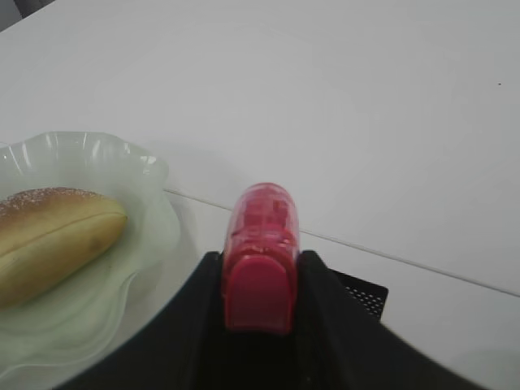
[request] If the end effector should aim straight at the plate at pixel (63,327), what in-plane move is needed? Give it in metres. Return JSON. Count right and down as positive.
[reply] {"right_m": -0.130, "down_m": 0.131}
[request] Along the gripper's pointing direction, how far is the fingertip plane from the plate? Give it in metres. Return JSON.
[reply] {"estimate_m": 0.111}
